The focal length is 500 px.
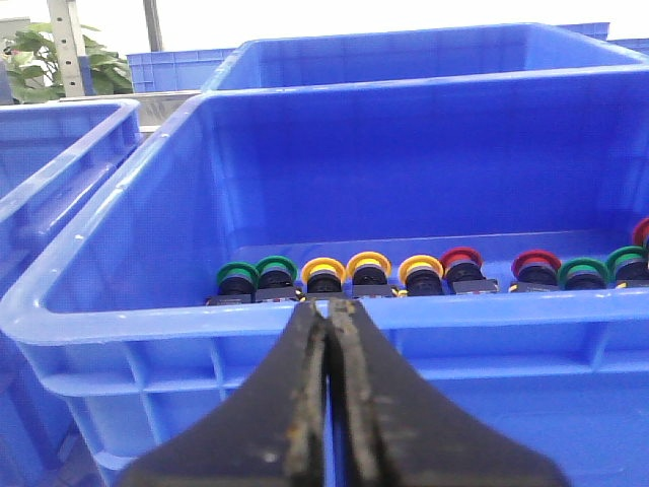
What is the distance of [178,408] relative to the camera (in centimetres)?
19.5

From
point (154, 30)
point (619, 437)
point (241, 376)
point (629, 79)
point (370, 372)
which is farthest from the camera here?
point (154, 30)

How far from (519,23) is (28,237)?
27.06 inches

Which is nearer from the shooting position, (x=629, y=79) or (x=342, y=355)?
(x=342, y=355)

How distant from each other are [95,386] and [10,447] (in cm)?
12.5

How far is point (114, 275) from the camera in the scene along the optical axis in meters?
0.253

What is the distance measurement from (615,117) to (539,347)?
0.353 m

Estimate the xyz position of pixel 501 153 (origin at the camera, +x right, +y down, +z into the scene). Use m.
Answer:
(0.164, -0.063, 0.466)

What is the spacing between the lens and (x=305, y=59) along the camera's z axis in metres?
0.738

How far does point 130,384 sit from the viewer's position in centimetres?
18.5

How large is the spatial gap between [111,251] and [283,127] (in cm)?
23.2

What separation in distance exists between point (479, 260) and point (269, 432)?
1.275 feet

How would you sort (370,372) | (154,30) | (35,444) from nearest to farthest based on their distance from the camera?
(370,372), (35,444), (154,30)

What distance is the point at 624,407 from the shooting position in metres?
0.197

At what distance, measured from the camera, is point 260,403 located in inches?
2.98

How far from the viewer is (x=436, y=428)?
2.65 inches

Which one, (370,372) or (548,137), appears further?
(548,137)

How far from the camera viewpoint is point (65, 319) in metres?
0.177

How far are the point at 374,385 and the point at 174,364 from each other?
0.123 meters

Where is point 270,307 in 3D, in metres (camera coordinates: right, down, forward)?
(-0.019, 0.031, 0.175)

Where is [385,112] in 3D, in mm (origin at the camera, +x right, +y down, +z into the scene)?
(54, -97, 444)

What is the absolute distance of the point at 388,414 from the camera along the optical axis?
0.233ft

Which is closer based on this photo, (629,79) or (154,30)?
(629,79)
